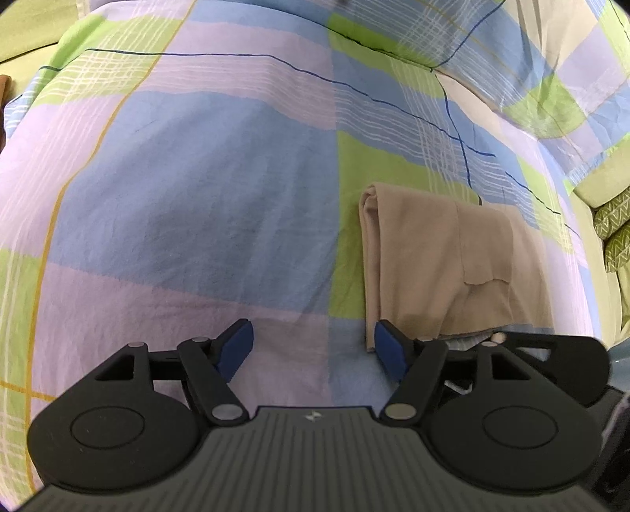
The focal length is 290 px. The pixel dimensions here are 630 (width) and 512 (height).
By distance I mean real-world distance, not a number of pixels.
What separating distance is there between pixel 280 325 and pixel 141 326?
2.88 inches

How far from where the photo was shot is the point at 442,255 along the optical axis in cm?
20.6

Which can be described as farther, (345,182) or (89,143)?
(345,182)

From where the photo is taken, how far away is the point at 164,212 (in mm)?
145

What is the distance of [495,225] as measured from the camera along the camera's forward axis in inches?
9.45

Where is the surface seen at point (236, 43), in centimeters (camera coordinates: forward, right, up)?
(20.7, -7.3, 19.4)

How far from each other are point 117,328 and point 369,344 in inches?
5.45

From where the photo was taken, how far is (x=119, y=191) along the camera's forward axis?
0.136m

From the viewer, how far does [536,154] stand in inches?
16.44

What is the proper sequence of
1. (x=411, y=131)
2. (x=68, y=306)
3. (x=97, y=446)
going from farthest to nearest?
(x=411, y=131) > (x=68, y=306) > (x=97, y=446)

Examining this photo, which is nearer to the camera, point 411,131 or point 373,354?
point 373,354

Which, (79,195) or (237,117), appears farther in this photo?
(237,117)

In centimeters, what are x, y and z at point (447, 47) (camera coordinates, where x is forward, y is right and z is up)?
(28.8, 17.1, 27.8)

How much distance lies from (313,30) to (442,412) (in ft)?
1.164

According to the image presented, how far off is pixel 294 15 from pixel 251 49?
0.114 m

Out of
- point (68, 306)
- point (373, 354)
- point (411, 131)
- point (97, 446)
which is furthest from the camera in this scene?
point (411, 131)

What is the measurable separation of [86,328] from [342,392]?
0.467ft

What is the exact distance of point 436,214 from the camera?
21.2 cm

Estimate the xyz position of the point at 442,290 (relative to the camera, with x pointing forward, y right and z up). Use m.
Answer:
(0.198, 0.089, -0.022)

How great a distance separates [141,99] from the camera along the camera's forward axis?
0.157 metres

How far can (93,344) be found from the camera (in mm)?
109

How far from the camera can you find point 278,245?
0.168 meters

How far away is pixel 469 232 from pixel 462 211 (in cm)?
1.9
